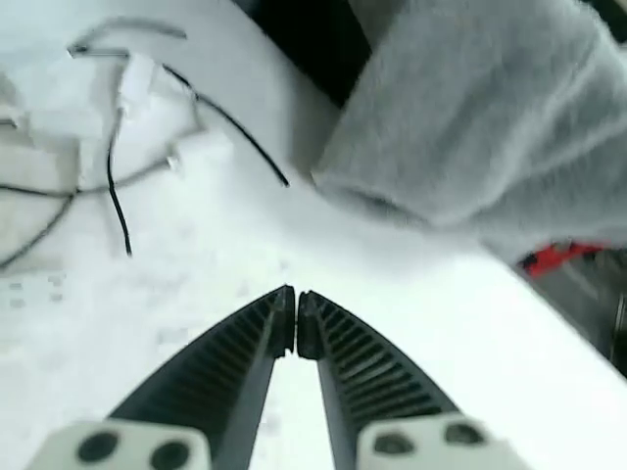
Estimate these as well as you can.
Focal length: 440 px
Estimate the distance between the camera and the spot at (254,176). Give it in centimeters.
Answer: 41.2
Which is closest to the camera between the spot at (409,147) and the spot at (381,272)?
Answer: spot at (409,147)
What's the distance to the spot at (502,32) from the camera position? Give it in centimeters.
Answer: 29.2
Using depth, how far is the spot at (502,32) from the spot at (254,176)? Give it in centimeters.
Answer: 23.1
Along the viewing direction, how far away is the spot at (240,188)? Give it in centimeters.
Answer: 40.2
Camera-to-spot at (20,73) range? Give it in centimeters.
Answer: 34.8
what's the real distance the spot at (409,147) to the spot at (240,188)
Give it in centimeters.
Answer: 15.6
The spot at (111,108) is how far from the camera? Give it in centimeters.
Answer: 37.2
